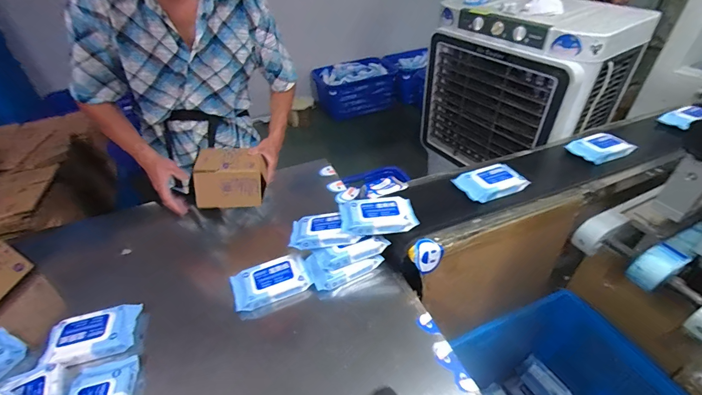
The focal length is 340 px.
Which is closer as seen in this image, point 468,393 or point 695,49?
point 468,393

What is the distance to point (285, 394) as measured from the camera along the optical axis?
26.14 inches

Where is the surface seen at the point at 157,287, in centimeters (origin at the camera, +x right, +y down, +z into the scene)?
(-70.3, 32.6, 121.5)

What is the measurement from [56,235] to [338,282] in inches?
34.00

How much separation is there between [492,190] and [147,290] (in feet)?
3.935

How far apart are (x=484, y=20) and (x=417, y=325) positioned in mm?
1076

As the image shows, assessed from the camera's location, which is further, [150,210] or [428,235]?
[150,210]

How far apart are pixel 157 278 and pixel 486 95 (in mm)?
1424

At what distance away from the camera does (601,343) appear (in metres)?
1.070

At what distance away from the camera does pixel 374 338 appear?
2.321 ft

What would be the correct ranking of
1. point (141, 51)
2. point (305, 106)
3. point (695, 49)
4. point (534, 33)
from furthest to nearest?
1. point (305, 106)
2. point (695, 49)
3. point (534, 33)
4. point (141, 51)

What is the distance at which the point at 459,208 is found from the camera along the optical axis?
0.877 m

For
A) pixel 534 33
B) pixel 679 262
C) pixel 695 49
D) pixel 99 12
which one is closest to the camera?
pixel 679 262

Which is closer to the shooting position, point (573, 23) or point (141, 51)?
point (141, 51)

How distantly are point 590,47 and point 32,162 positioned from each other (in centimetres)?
173.2

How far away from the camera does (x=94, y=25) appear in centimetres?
68.6

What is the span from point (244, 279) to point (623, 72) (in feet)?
4.508

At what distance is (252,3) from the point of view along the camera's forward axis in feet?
2.836

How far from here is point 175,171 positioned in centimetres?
83.1

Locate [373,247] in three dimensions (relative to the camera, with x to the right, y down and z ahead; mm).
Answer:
(54, 122, 820)

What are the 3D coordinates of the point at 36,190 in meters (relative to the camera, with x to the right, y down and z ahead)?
(-0.941, -0.020, 1.002)

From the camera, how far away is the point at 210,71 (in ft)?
2.873

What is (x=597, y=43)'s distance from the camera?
3.189ft
